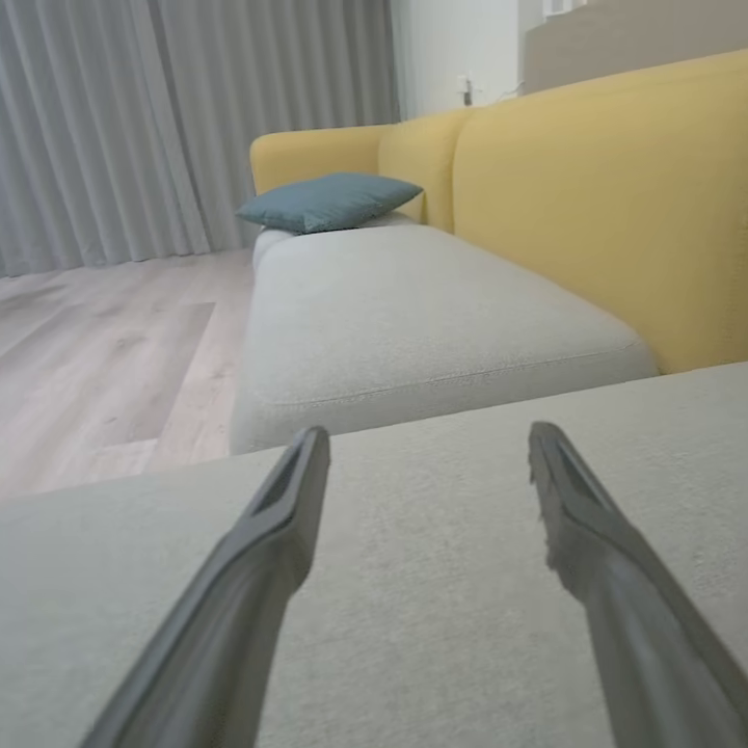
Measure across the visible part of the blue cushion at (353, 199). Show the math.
Physical span ≈ 63.9 cm
Endpoints: (237, 213), (421, 191)
Span in the image = sqrt((421 - 237)^2 + (213 - 191)^2) = 185 px
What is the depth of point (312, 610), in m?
0.254
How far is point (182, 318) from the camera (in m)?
2.059
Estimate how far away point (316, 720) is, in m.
0.205
